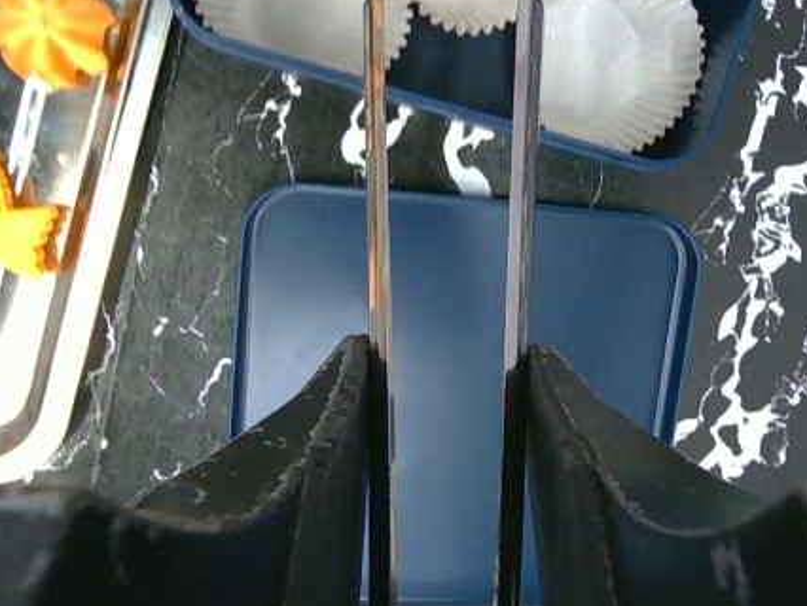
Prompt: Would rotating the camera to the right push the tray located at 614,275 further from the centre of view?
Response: no

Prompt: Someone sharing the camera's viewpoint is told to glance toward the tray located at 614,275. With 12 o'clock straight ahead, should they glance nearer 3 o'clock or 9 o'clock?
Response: 3 o'clock

